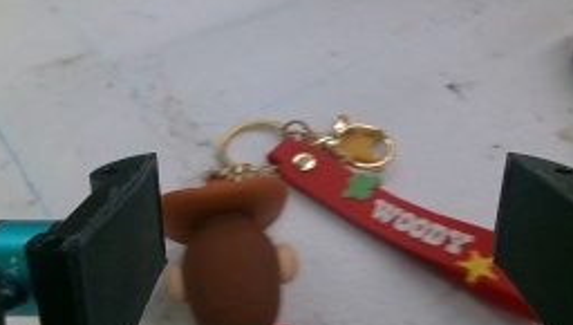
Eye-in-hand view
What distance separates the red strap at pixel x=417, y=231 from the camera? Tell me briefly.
6.0 in.
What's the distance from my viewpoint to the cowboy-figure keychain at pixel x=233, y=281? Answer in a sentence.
It's about 4.7 in away.
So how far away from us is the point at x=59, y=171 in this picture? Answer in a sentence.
I'd say 6.7 in.
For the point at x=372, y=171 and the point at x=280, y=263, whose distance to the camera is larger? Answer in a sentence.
It's the point at x=372, y=171.
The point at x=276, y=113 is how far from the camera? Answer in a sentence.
It's 7.9 in away.
